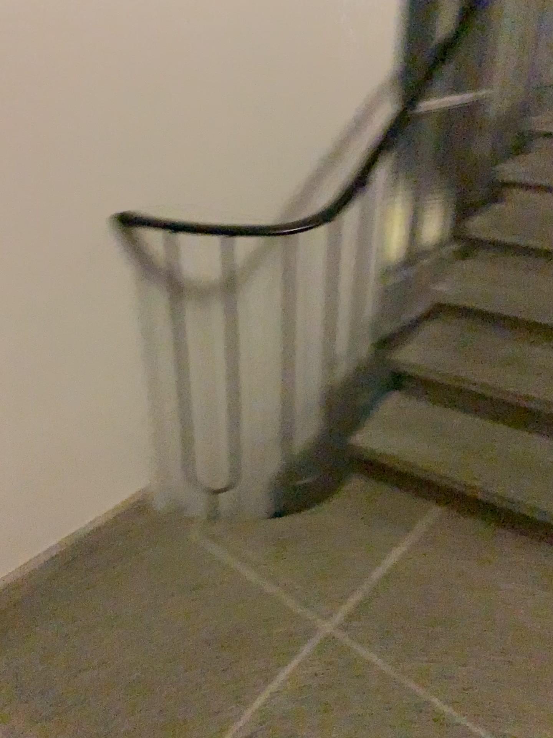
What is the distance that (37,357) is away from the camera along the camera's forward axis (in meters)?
1.48

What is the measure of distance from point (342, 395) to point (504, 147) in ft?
4.58

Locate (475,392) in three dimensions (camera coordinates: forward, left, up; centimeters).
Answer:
(206, -67, -10)

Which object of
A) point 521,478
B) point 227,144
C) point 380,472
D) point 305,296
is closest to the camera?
point 227,144

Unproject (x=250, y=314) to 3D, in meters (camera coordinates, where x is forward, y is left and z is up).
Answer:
(2.07, 0.08, 0.16)

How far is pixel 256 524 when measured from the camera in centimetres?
186

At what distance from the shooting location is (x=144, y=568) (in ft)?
5.58

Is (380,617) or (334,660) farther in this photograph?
(380,617)

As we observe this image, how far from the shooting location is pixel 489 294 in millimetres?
2357

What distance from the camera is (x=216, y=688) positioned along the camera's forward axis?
1396 mm

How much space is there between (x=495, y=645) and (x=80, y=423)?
120cm

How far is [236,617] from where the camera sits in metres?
1.56

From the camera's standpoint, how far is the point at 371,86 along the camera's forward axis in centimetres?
224

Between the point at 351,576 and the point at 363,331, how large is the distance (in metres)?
1.38

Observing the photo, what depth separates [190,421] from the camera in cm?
201

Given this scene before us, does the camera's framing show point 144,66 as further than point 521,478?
No

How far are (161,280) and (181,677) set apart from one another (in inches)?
39.7

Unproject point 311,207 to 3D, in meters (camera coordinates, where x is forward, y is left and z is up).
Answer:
(2.15, -0.13, 0.54)

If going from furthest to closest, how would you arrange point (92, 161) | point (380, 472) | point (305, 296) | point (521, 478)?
point (305, 296) → point (380, 472) → point (521, 478) → point (92, 161)

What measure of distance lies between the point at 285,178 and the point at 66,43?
2.83ft

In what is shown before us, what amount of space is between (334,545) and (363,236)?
1297 millimetres

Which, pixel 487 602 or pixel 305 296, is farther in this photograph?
pixel 305 296

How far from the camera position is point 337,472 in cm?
298
